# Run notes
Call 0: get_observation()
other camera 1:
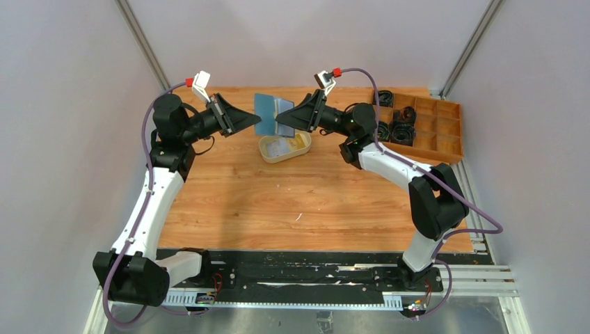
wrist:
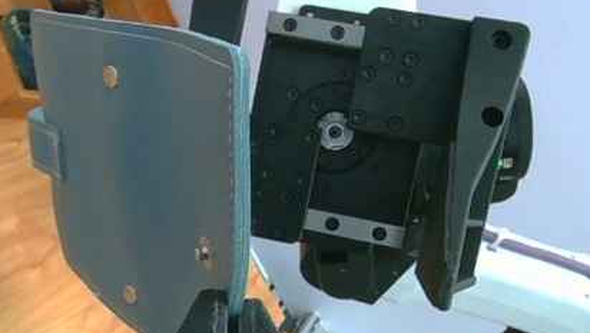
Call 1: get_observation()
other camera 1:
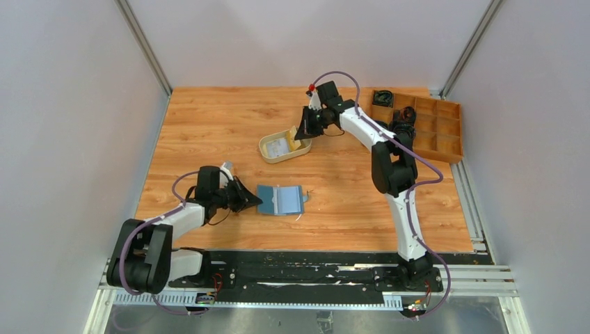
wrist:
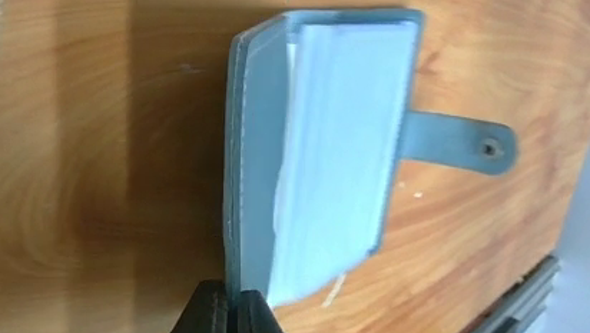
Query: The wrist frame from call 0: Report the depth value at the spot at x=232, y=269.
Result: About 13.3 cm.
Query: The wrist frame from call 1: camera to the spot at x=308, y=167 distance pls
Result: 19.8 cm, roughly.
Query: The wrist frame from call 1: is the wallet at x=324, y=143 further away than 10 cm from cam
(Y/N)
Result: Y.
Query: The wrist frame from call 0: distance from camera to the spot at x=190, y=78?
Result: Roughly 13.3 cm from the viewpoint.
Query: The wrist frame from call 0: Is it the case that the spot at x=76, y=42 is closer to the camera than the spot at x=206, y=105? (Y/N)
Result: N.
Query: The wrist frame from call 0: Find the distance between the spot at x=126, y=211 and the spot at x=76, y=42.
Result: They're about 4.9 cm apart.
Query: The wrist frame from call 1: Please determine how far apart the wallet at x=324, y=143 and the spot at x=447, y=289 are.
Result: About 26.2 cm apart.
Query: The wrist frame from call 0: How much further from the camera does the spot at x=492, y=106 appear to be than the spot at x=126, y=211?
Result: by 6.4 cm
